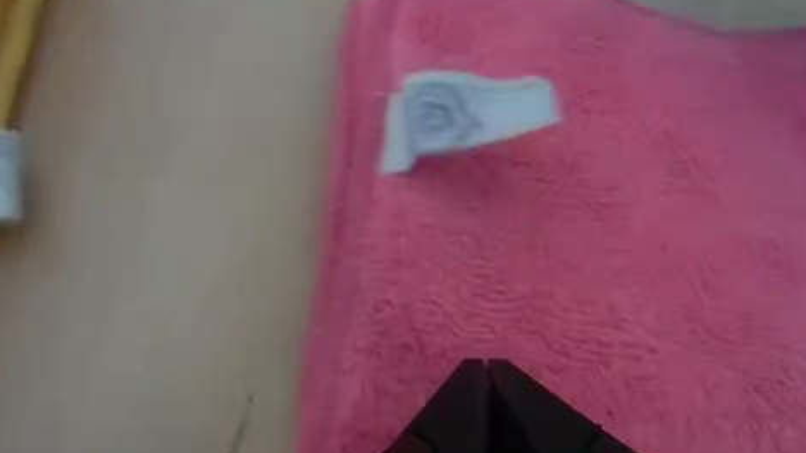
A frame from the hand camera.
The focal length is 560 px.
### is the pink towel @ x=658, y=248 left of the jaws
No

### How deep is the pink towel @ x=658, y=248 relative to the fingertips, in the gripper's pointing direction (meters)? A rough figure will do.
0.04 m

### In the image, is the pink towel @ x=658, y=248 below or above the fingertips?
Above

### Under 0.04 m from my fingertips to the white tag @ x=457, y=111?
No

